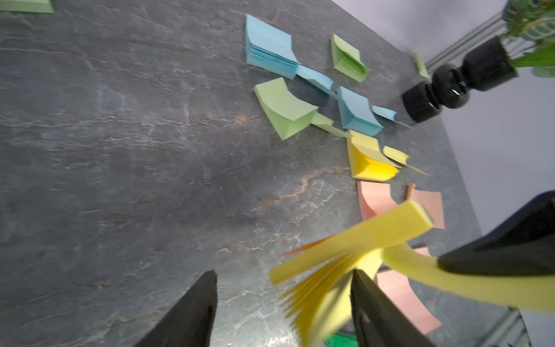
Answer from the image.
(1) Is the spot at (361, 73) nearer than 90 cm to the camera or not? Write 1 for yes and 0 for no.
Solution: 1
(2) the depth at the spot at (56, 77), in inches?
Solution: 6.3 in.
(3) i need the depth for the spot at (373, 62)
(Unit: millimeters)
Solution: 485 mm.
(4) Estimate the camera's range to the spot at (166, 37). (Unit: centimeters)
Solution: 21.9 cm.
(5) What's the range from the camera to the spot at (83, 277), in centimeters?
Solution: 13.5 cm.
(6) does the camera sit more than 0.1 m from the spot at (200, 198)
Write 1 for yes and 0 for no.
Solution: 1
